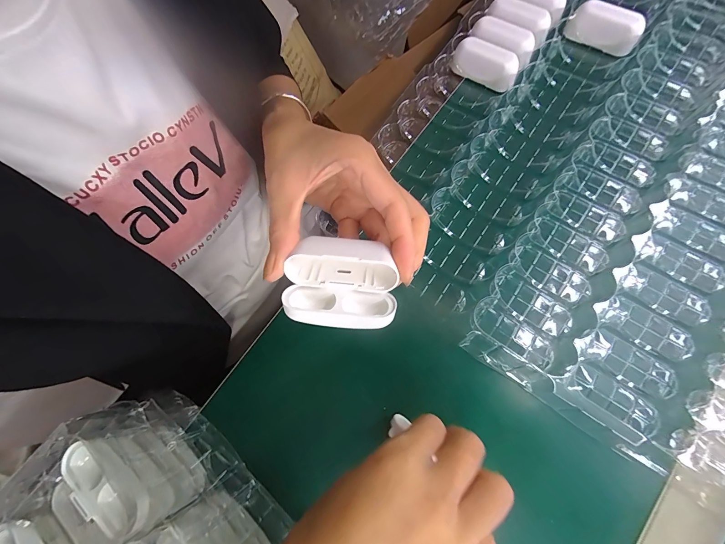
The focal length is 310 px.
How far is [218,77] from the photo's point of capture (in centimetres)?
22.5

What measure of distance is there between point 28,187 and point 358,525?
0.212 m

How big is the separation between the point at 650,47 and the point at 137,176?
444 millimetres

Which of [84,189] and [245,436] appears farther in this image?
[245,436]

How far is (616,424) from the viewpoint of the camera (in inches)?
8.47

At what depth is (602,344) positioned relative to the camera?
0.781 ft

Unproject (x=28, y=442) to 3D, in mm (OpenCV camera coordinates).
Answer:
(-843, 431, 786)

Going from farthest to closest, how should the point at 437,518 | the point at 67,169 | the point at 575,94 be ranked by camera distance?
the point at 575,94 → the point at 67,169 → the point at 437,518

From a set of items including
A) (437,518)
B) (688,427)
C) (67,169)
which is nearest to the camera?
(437,518)

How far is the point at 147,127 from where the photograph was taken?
18.4 cm

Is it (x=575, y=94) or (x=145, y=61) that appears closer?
(x=145, y=61)

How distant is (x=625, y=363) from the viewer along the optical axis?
0.230 metres

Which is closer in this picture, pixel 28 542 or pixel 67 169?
pixel 67 169

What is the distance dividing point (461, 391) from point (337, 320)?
0.460 ft

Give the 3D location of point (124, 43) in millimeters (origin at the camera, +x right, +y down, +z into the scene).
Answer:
(-126, -121, 164)

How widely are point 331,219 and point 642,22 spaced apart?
13.34 inches

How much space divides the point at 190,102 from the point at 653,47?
1.328ft

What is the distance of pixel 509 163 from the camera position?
28.5 cm

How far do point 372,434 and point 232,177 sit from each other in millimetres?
237

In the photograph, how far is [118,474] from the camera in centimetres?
19.1

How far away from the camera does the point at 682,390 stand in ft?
0.729

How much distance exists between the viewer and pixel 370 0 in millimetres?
712

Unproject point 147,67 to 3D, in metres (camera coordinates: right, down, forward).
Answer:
(-0.122, -0.116, 0.177)
